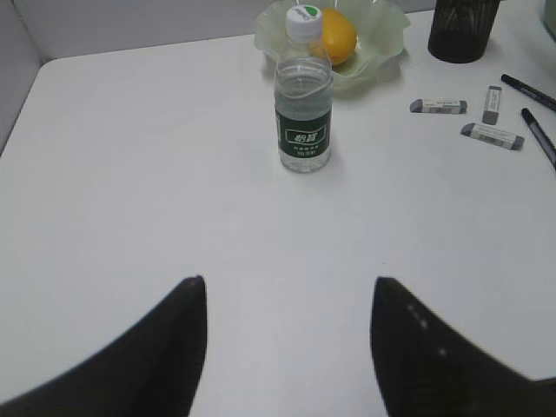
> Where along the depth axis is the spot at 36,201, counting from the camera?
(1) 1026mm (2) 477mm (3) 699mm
2
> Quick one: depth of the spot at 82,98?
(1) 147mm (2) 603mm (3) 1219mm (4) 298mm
2
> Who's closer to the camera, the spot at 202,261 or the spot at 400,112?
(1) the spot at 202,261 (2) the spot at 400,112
1
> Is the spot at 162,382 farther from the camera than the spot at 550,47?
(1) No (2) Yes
1
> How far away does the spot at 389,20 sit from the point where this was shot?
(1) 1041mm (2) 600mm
2
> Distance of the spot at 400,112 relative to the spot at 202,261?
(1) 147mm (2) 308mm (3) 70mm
2
